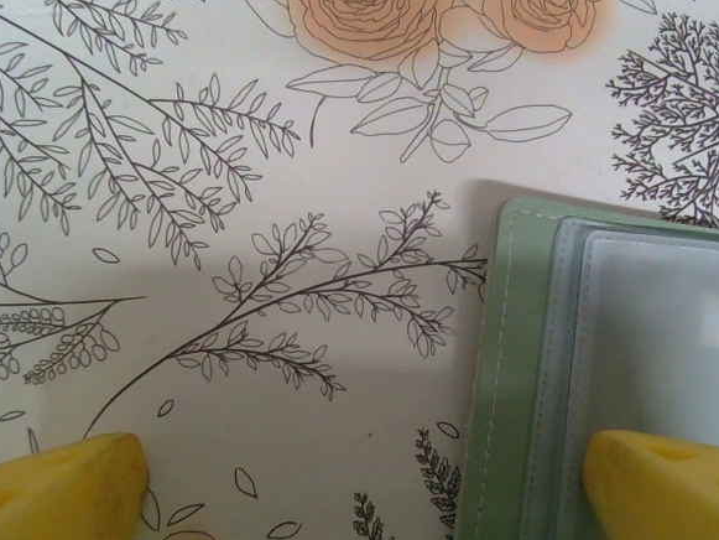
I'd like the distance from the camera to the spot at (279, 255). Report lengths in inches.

4.1

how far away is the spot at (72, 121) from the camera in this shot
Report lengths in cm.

10.4

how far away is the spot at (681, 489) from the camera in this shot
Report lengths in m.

0.072

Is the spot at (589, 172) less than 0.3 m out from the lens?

Yes

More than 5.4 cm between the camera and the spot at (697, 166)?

Yes

